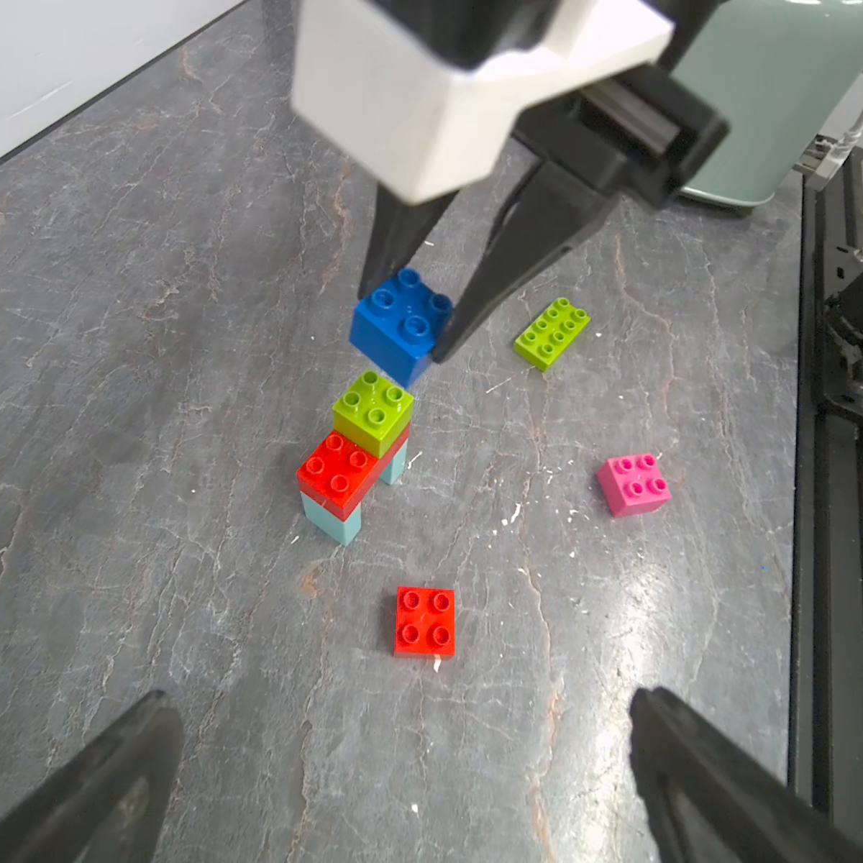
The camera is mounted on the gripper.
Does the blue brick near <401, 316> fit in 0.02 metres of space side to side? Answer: no
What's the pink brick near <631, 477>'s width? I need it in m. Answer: 0.038 metres
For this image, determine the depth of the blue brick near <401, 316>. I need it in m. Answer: 0.185 metres
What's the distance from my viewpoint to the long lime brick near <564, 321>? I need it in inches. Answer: 15.2 inches
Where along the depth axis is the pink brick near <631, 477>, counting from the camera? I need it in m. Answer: 0.310 metres
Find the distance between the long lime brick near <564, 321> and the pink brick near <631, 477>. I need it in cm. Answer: 13.5 centimetres
